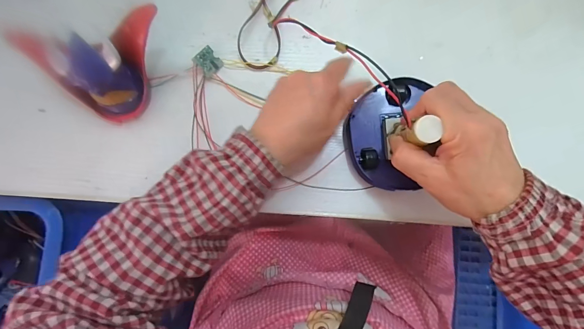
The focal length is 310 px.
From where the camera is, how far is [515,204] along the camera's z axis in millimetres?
215

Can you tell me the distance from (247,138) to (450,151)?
6.17 inches

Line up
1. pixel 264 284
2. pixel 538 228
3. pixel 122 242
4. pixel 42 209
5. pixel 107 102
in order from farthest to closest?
1. pixel 264 284
2. pixel 42 209
3. pixel 107 102
4. pixel 122 242
5. pixel 538 228

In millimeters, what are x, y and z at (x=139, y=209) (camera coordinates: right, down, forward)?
(-117, 35, 239)

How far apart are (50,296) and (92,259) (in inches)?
1.41

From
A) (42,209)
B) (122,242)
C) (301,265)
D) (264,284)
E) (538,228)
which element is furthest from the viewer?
(301,265)

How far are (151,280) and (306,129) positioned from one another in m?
0.167

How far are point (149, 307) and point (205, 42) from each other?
0.266 m

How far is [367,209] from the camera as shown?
32.8 cm

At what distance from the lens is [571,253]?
0.204 meters

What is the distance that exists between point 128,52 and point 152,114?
0.213 ft

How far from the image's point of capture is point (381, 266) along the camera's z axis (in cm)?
48.8

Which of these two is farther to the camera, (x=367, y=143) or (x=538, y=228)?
(x=367, y=143)

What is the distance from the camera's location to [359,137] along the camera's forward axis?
0.316 m

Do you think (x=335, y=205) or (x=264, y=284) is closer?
(x=335, y=205)

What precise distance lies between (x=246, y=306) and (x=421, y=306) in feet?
0.831

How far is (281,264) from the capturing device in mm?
464

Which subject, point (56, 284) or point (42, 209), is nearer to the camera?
point (56, 284)

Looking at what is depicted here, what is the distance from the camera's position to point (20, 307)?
218 mm

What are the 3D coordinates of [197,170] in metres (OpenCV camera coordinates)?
(-0.078, 0.005, 0.255)

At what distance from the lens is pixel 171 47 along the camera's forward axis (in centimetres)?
34.0

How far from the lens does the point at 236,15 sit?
1.131 feet

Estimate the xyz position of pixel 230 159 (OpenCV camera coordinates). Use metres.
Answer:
(-0.050, -0.004, 0.252)
